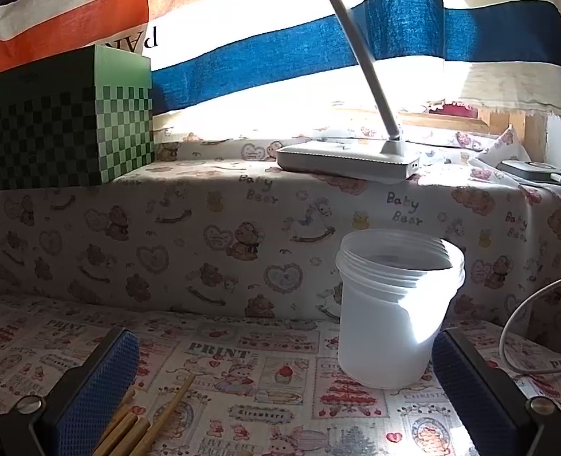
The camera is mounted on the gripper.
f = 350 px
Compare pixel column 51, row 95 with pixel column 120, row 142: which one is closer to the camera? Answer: pixel column 51, row 95
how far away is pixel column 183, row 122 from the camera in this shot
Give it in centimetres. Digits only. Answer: 41.3
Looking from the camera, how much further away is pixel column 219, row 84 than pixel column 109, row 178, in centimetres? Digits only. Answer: 9.0
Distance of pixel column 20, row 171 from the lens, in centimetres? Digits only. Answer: 29.4
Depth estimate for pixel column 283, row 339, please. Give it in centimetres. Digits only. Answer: 31.0
